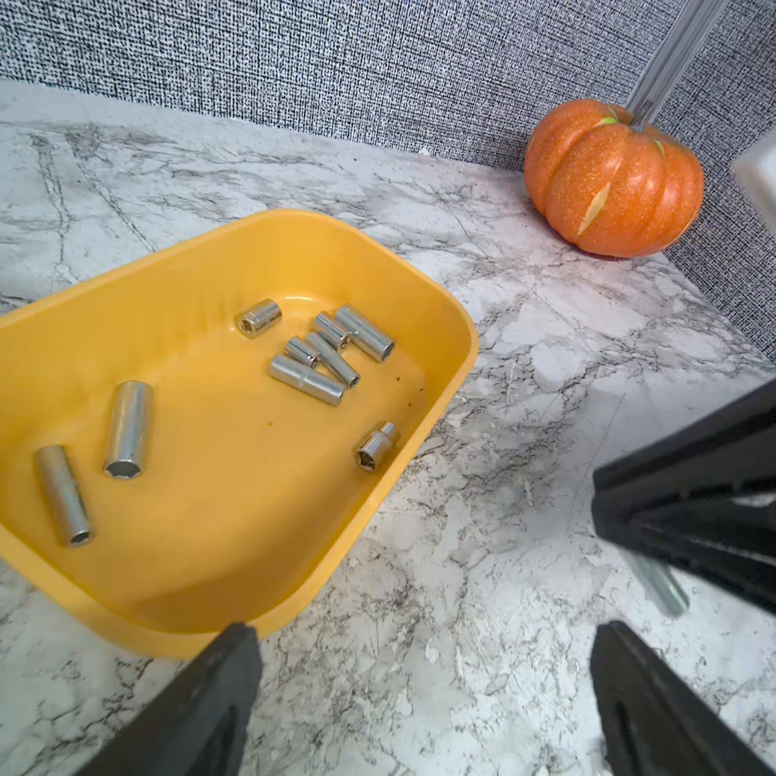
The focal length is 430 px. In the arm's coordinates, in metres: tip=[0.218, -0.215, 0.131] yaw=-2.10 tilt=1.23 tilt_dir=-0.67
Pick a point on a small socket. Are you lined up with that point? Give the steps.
Small socket: at (372, 454)
Going straight down, the gripper lands at: (315, 721)
Offset right in the picture ≈ 0.012 m
Offset up in the picture ≈ 0.117 m
Picture right, in the arm's axes = (cos(yaw), sin(yaw)) = (cos(-2.10), sin(-2.10)) = (-0.505, -0.863)
Picture up, in the arm's axes = (-sin(yaw), cos(yaw)) = (0.863, -0.505)
Move = offset right × picture right + offset up × picture up = 0.012 × (-0.505, -0.863) + 0.117 × (0.863, -0.505) = (0.095, -0.069) m
New position = tip + move = (0.218, -0.215) + (0.095, -0.069) = (0.313, -0.284) m
Distance to move = √(0.095² + (-0.069)²) = 0.117 m
Lined up (within 0.02 m)? 0.117 ≥ 0.02, so no
